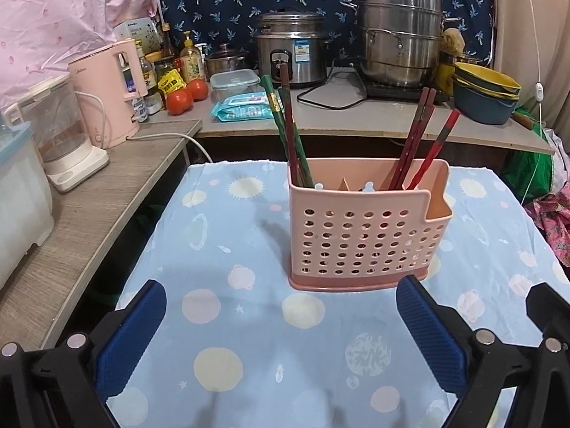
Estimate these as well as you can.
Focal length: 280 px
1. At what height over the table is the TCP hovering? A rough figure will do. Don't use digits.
Nineteen centimetres.
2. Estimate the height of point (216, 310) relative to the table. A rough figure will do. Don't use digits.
Zero centimetres.
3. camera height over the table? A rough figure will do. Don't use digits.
Thirty centimetres.
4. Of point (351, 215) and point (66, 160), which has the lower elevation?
Point (66, 160).
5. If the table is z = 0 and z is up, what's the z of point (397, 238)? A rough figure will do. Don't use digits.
Eight centimetres.
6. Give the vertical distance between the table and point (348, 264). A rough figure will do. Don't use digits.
Five centimetres.
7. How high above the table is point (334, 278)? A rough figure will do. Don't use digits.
Two centimetres.
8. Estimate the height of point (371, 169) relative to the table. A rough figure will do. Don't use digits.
Twelve centimetres.
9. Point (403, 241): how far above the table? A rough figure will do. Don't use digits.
Eight centimetres.
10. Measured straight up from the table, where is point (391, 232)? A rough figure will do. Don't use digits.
Nine centimetres.
